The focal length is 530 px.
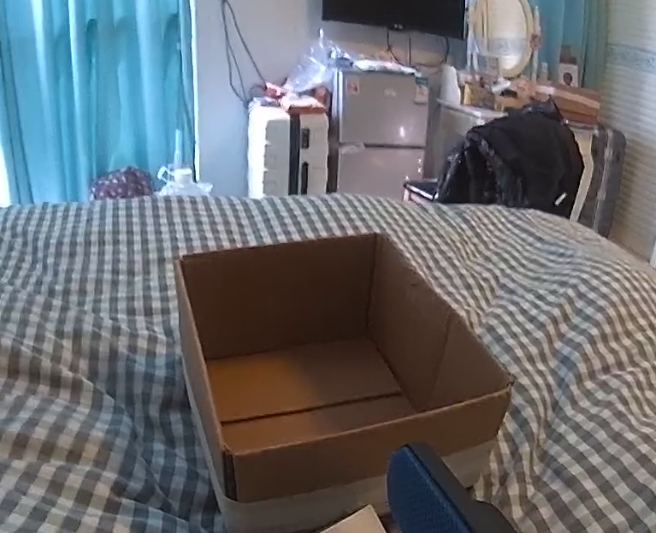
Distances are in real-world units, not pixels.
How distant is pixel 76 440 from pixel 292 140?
1770 mm

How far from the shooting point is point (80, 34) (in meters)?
2.020

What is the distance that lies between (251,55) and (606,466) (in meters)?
2.224

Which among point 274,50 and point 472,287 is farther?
point 274,50

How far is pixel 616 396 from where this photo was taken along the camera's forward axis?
407mm

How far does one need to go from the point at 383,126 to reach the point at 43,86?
4.931 feet

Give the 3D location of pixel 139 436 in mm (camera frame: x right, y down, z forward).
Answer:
(-146, 137, 386)

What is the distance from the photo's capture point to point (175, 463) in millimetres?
368

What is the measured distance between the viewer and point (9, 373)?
0.372m

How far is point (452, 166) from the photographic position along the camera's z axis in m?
1.536

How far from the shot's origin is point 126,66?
2.174m

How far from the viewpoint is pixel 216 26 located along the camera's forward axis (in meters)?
2.121

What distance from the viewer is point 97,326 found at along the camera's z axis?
18.63 inches

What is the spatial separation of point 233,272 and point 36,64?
212.5 centimetres

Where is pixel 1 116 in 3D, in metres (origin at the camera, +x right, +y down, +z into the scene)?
(-1.408, -0.705, 1.954)

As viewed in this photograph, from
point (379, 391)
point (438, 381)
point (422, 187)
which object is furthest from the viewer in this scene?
point (422, 187)

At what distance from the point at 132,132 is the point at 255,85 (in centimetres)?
62.5

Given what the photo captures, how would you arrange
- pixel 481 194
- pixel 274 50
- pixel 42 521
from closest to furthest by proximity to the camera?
pixel 42 521 < pixel 481 194 < pixel 274 50

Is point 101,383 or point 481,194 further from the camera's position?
point 481,194

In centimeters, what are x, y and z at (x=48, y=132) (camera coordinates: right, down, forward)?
(-124.5, -64.3, 211.5)

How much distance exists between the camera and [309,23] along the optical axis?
221.0 cm

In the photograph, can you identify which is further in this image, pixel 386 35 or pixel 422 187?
pixel 386 35

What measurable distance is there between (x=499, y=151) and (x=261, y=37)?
1.250 meters
